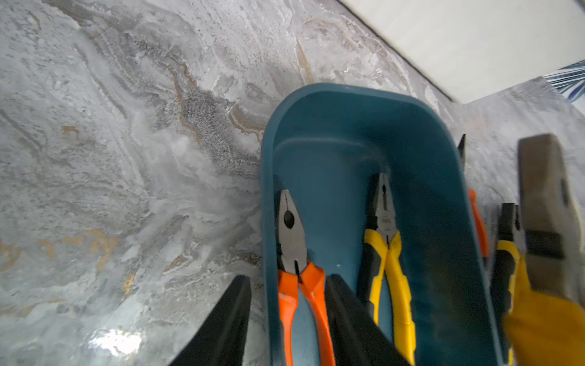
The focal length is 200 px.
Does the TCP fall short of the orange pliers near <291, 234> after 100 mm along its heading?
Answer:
Nope.
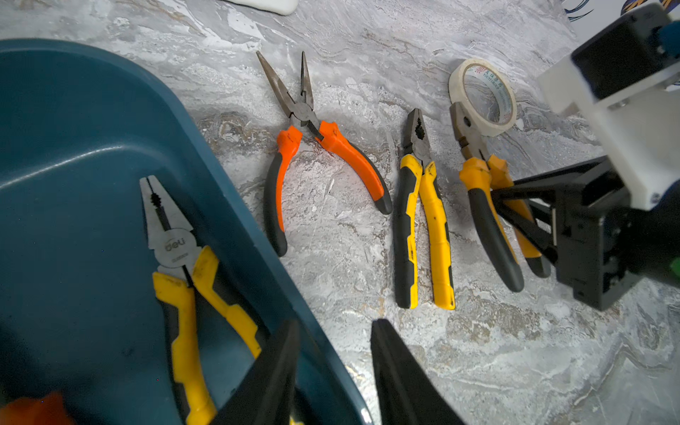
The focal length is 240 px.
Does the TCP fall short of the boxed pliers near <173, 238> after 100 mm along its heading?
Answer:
Nope.
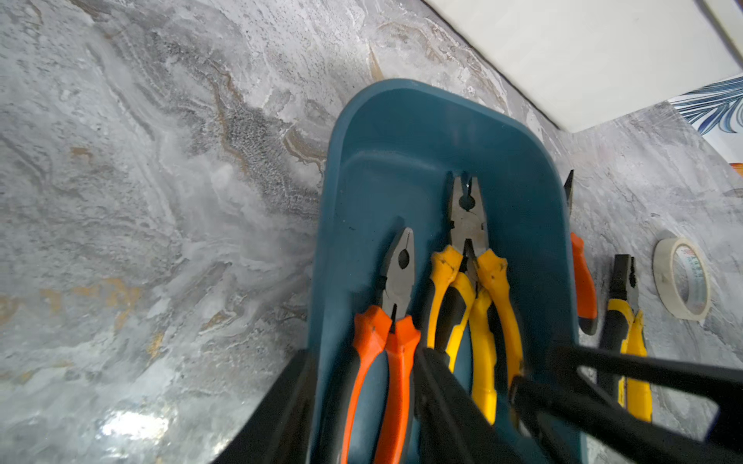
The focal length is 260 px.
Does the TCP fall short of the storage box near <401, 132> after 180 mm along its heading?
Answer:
Nope.
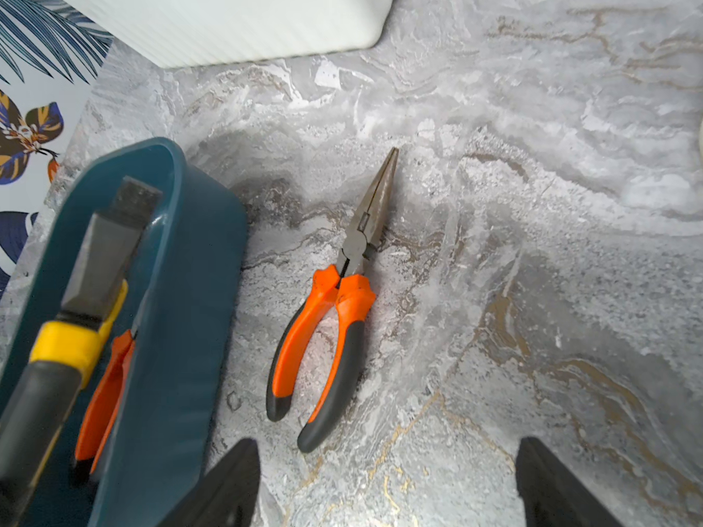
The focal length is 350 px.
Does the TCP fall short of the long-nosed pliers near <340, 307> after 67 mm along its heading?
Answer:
Yep.
